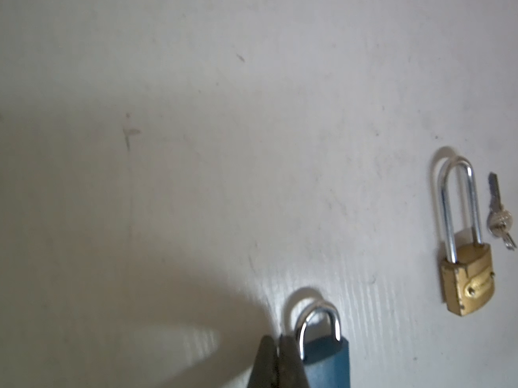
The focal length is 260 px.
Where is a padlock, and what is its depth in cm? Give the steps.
Position in the image: (468, 275)
Edge pixels: (449, 158), (473, 311)
Size in pixels = sqrt((473 - 449)**2 + (311 - 158)**2) = 155 px
Actual size ~ 7.3 cm
Distance from the camera = focal length * actual size / size in pixels = 260 * 7.3 / 155 = 12.2 cm
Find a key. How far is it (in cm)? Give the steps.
Position in the image: (500, 217)
Edge pixels: (493, 172), (502, 239)
Size in pixels = sqrt((502 - 493)**2 + (239 - 172)**2) = 68 px
Actual size ~ 3.7 cm
Distance from the camera = focal length * actual size / size in pixels = 260 * 3.7 / 68 = 14.1 cm
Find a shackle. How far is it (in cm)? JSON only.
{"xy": [458, 160], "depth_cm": 12.9}
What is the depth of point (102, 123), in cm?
7.3
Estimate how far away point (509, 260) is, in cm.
16.4
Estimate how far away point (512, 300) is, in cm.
17.0
